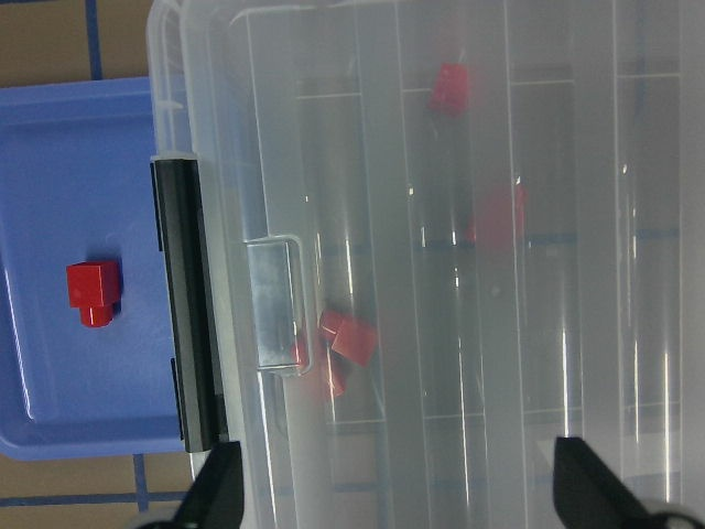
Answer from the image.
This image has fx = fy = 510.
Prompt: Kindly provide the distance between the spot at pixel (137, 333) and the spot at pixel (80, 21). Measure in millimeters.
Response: The distance is about 282 mm.

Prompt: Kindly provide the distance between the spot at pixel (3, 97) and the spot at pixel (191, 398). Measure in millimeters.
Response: The distance is about 328 mm.

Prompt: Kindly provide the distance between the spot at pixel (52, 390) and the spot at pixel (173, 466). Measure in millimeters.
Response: The distance is about 136 mm.

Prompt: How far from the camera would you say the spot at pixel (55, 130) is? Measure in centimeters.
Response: Its depth is about 45.5 cm.

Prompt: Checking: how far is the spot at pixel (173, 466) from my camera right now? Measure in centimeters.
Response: It's about 49.7 cm away.

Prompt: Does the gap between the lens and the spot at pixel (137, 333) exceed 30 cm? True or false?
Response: true

